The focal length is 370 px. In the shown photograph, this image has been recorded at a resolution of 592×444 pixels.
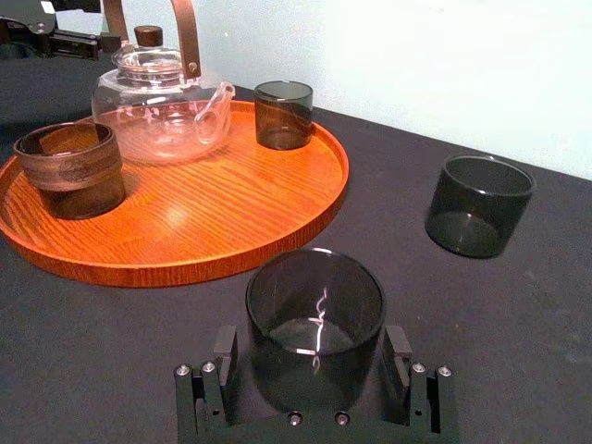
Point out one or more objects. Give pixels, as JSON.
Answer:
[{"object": "glass", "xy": [314, 315]}]

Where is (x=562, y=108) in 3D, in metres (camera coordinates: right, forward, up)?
(0.289, 0.394, 0.130)

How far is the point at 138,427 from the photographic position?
0.574ft

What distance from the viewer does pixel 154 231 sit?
292mm

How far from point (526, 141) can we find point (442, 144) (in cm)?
9.4

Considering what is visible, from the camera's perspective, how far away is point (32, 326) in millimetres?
220

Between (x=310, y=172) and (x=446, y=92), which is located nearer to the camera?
(x=310, y=172)

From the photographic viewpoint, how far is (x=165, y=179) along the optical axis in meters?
0.358

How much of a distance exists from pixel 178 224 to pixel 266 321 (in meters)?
0.140

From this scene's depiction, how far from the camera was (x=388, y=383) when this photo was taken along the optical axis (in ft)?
0.654

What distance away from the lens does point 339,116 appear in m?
0.534

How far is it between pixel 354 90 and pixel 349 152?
0.140 meters

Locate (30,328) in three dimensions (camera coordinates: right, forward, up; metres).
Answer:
(-0.162, 0.219, -0.061)

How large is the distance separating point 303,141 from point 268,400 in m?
0.304

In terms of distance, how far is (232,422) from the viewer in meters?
0.181

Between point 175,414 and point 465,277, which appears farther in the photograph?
point 465,277

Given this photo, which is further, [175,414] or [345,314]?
[345,314]

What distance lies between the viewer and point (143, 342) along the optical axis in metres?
0.213
